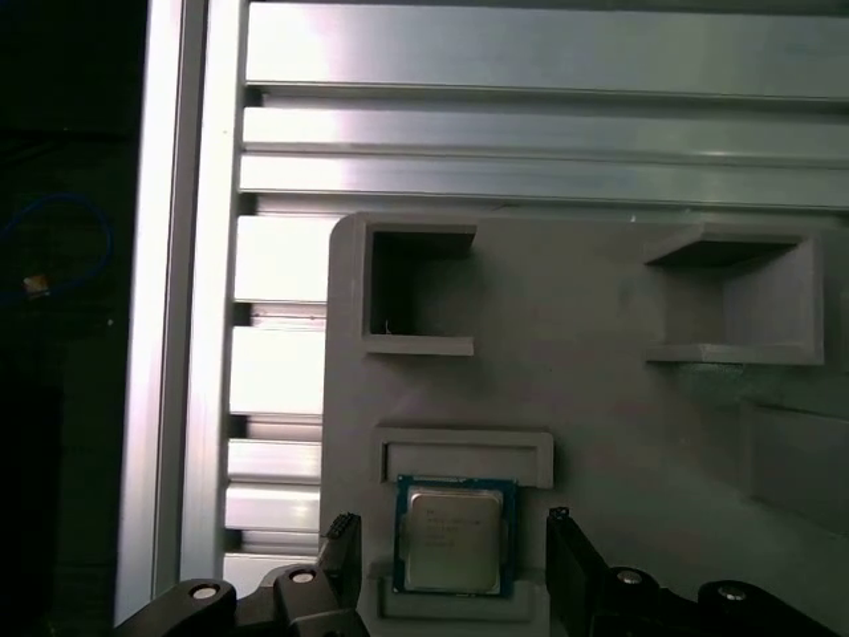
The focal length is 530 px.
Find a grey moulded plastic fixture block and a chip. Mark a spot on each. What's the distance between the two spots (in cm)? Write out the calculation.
Grey moulded plastic fixture block: at (740, 285), depth ≈ 16.5 cm
Chip: at (455, 524), depth ≈ 16.2 cm
Gap in the image plane ≈ 11.7 cm
Depth gap = 16.5 - 16.2 = 0.3 cm
Total distance = sqrt(gap in the image plane^2 + depth gap^2) = sqrt(11.7^2 + 0.3^2) = 11.7 cm
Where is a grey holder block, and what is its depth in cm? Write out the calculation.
Pixel: (438, 451)
Opposite edges: (376, 454), (552, 459)
Apparent size = sqrt((552 - 376)^2 + (459 - 454)^2) = 176 px
True size ≈ 5.6 cm
Depth = focal length * true size / apparent size = 530 * 5.6 / 176 = 16.9 cm
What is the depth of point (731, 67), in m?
0.189
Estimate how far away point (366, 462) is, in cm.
17.8
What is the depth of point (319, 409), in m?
0.186
